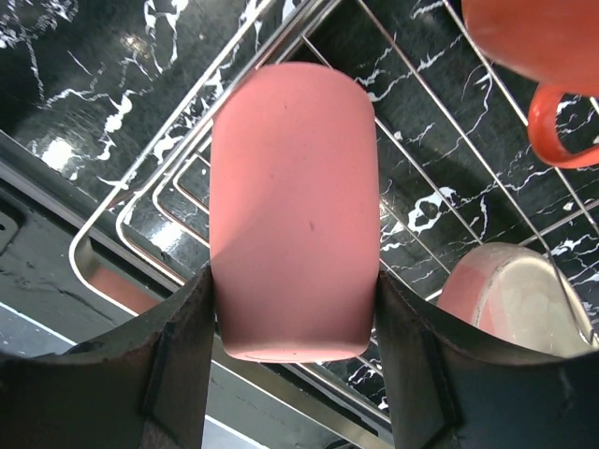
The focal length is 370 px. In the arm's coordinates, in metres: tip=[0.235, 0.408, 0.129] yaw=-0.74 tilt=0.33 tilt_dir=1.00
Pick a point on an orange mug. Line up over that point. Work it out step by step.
Orange mug: at (546, 39)
Going straight down, the gripper lands at: (298, 276)
Offset right in the image ≈ 0.080 m
Offset up in the image ≈ 0.085 m
Image right, in the arm's axes = (cos(yaw), sin(yaw)) = (cos(-0.74), sin(-0.74)) = (0.738, -0.674)
Image up, in the arm's axes = (-sin(yaw), cos(yaw)) = (0.674, 0.738)
Move = offset right × image right + offset up × image up = 0.080 × (0.738, -0.674) + 0.085 × (0.674, 0.738) = (0.116, 0.009) m
Goal = tip + move = (0.235, 0.408) + (0.116, 0.009) = (0.351, 0.417) m
Length of the move = √(0.116² + 0.009²) = 0.116 m
Lined up before the move (within 0.02 m)? 0.116 ≥ 0.02, so no
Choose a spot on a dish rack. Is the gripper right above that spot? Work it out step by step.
Dish rack: at (290, 37)
Going straight down, the gripper lands at: (298, 276)
Offset right in the image ≈ -0.011 m
Offset up in the image ≈ 0.078 m
Image right, in the arm's axes = (cos(yaw), sin(yaw)) = (cos(-0.74), sin(-0.74)) = (0.738, -0.674)
Image up, in the arm's axes = (-sin(yaw), cos(yaw)) = (0.674, 0.738)
Move = offset right × image right + offset up × image up = -0.011 × (0.738, -0.674) + 0.078 × (0.674, 0.738) = (0.044, 0.065) m
Goal = tip + move = (0.235, 0.408) + (0.044, 0.065) = (0.279, 0.473) m
Length of the move = √(0.044² + 0.065²) = 0.078 m
Lined up (within 0.02 m)? 0.078 ≥ 0.02, so no
